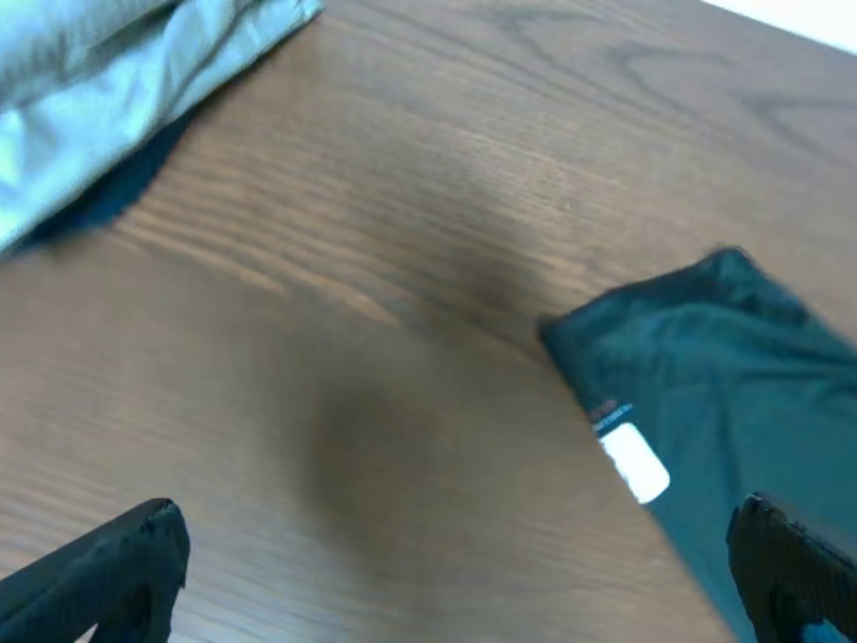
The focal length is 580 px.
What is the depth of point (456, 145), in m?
0.358
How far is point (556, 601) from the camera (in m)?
0.261
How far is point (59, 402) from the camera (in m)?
0.258
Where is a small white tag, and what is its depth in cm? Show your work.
Pixel: (640, 467)
Edges: (614, 430), (658, 494)
Span in pixels = √((658 - 614)² + (494 - 430)²) = 78 px
Real span ≈ 3.7 cm
Distance = focal length × real span / span in pixels = 580 × 3.7 / 78 = 27.5 cm
